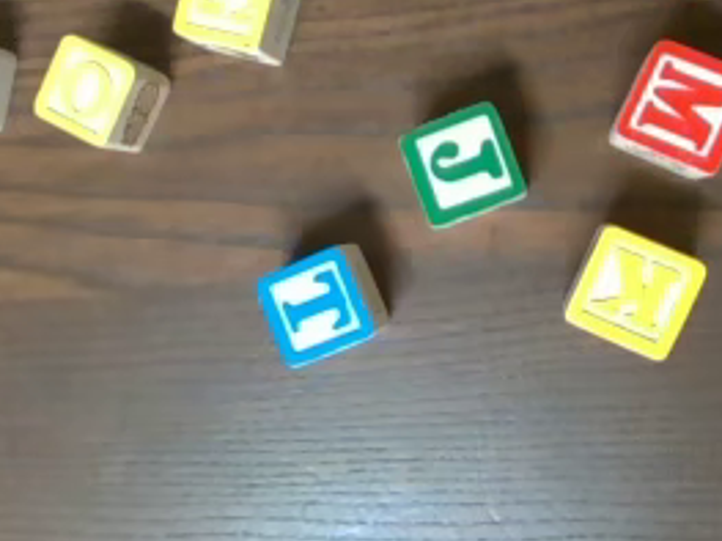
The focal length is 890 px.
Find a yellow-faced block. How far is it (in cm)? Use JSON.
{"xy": [641, 278], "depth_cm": 25.0}
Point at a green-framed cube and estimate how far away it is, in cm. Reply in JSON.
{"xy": [470, 179], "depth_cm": 26.3}
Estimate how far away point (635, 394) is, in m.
0.279
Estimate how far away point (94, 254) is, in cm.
33.0
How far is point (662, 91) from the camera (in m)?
0.248
